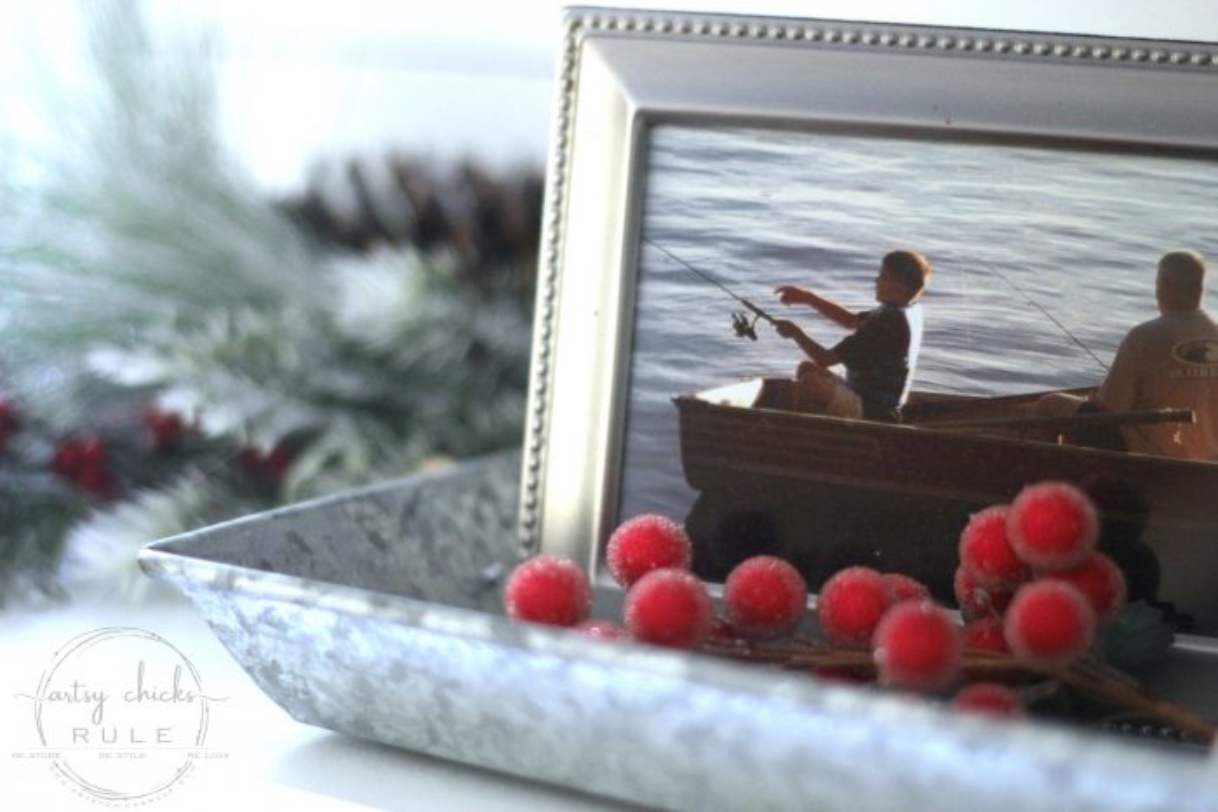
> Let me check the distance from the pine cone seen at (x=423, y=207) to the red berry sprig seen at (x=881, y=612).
Roughly 22.6 cm
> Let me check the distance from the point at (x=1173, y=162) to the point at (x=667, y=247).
Roughly 8.9 cm
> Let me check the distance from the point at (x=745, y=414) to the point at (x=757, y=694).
Roughly 9.5 cm
